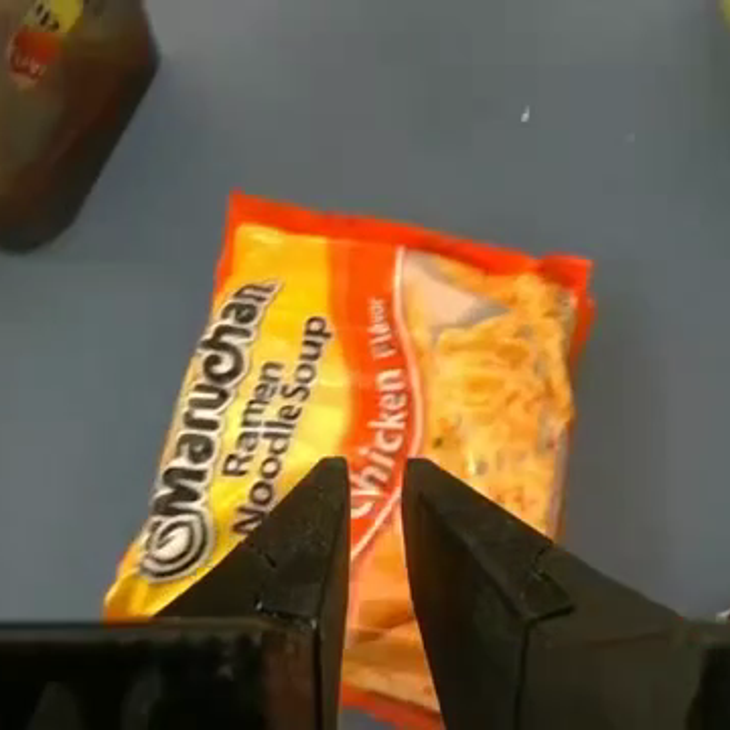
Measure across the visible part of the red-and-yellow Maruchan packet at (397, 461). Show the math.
Real size: about 10.6 cm
Edges: (181, 393), (556, 511)
Apparent size = sqrt((556 - 181)^2 + (511 - 393)^2) = 393 px
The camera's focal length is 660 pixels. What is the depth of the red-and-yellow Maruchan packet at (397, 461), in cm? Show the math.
Distance from the camera = focal length * real size / apparent size = 660 * 10.6 / 393 = 17.8 cm
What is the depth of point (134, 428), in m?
0.222
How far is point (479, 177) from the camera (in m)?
0.239
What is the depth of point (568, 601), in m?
0.061
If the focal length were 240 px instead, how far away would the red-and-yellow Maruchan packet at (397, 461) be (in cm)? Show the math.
Distance from the camera = focal length * real size / apparent size = 240 * 10.6 / 393 = 6.5 cm
